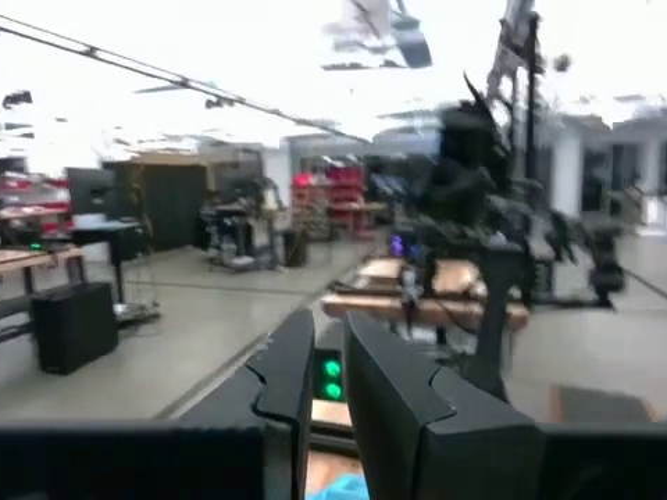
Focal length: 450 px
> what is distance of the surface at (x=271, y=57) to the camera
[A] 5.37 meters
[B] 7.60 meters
A
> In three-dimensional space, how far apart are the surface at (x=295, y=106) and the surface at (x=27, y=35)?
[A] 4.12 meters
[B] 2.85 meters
B
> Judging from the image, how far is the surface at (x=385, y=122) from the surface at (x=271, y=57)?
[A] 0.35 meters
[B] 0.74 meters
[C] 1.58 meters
C
